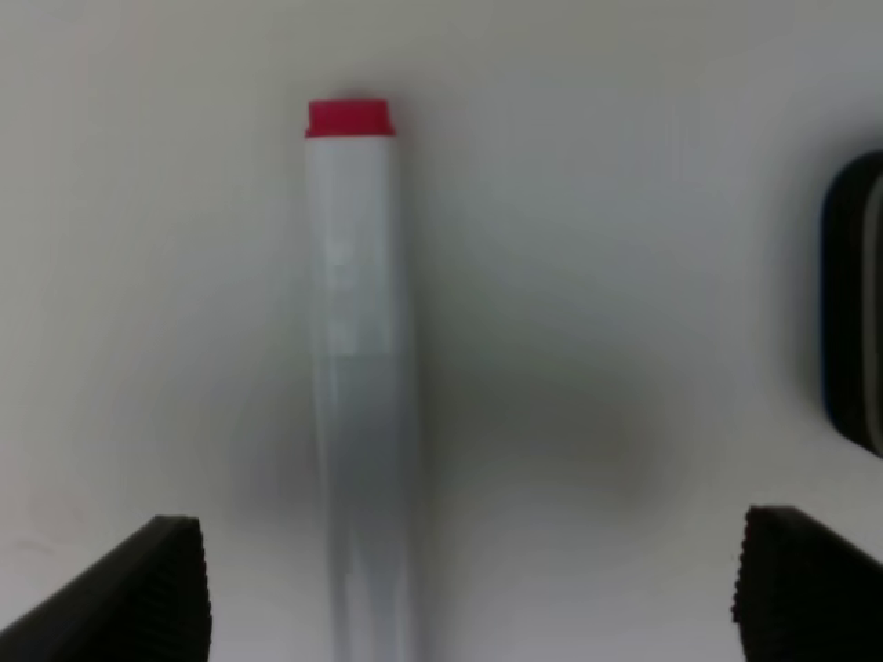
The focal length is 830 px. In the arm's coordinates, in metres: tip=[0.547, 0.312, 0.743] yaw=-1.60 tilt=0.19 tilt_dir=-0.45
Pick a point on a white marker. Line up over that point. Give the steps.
White marker: pixel (366, 399)
Where the gripper would land: (459, 489)
Offset right in the image ≈ -0.016 m
Offset up in the image ≈ 0.019 m
Image right, in the arm's axes = (cos(yaw), sin(yaw)) = (cos(-1.60), sin(-1.60)) = (-0.029, -1.000)
Image up, in the arm's axes = (-sin(yaw), cos(yaw)) = (1.000, -0.029)
Move = offset right * image right + offset up * image up = -0.016 * (-0.029, -1.000) + 0.019 * (1.000, -0.029) = (0.019, 0.015) m
Goal = tip + move = (0.547, 0.312) + (0.019, 0.015) = (0.566, 0.327) m
Distance to move = sqrt(0.019^2 + 0.015^2) = 0.024 m
Lined up to begin with (within 0.02 m)? 0.024 >= 0.02, so no
